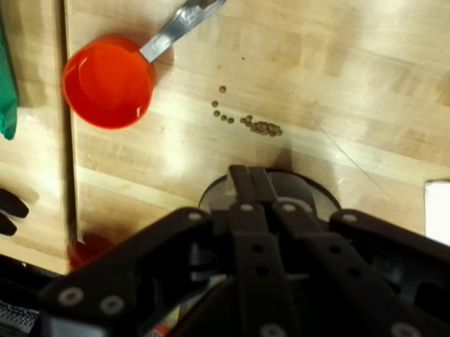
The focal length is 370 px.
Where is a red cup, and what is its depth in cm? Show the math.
Position in the image: (107, 75)
Edges: (84, 47), (136, 120)
Apparent size = sqrt((136 - 84)^2 + (120 - 47)^2) = 90 px
Physical size: about 7.2 cm
Distance = focal length * physical size / apparent size = 370 * 7.2 / 90 = 29.6 cm
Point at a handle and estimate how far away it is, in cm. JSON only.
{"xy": [207, 0], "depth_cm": 27.3}
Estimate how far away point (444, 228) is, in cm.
35.7
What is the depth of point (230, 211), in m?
0.127
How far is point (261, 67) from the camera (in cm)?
30.0
